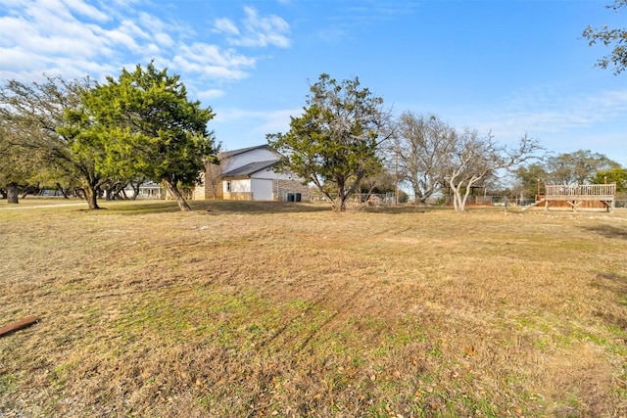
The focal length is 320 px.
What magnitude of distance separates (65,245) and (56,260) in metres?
1.66

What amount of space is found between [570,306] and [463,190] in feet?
119

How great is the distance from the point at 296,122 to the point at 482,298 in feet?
49.4

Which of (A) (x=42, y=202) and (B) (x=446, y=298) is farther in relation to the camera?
(A) (x=42, y=202)

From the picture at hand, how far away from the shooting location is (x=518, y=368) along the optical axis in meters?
2.58

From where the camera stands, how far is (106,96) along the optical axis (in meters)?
13.5

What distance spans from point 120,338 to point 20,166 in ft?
56.4

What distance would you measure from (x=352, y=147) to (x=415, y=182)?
49.5 feet

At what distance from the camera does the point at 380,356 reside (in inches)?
107

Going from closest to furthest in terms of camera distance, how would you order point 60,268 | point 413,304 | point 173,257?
point 413,304, point 60,268, point 173,257

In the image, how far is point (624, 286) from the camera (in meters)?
4.71

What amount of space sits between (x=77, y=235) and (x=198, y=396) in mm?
8196

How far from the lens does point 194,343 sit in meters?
2.90

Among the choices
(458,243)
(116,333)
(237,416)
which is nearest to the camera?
(237,416)

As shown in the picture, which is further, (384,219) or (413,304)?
(384,219)

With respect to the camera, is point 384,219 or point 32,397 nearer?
point 32,397

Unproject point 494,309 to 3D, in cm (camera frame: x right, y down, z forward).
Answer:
(214, 120, 376)

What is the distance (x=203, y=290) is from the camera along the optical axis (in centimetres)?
437

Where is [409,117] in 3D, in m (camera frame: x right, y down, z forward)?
(8.59, -8.19, 28.48)

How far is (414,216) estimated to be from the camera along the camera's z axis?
16781 mm

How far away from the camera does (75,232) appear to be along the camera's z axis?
28.9 ft

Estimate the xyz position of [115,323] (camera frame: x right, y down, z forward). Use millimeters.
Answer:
(-2059, 1189, 3287)

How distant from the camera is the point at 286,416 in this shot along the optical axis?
2.05 metres
